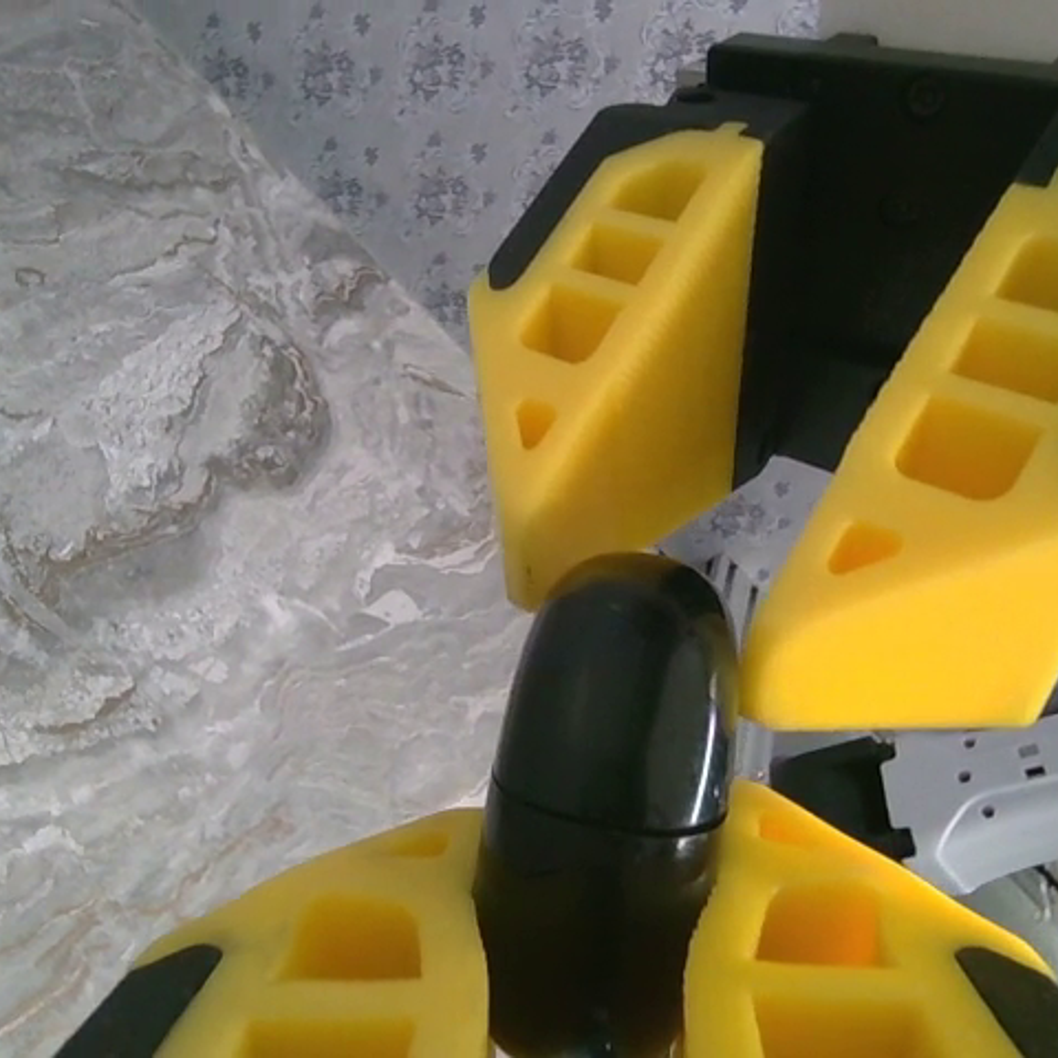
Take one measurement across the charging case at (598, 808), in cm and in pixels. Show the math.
Physical span: about 1.9 cm
Edge pixels: (489, 792), (720, 826)
Apparent span = sqrt((720 - 489)^2 + (826 - 792)^2) = 233 px
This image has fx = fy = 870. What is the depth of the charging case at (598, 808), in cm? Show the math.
Distance from the camera = focal length * physical span / apparent span = 870 * 1.9 / 233 = 7.1 cm
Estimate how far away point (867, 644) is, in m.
0.073
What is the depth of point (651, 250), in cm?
10.2
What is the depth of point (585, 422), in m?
0.089
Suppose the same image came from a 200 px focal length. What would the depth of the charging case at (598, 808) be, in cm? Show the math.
Distance from the camera = focal length * physical span / apparent span = 200 * 1.9 / 233 = 1.6 cm
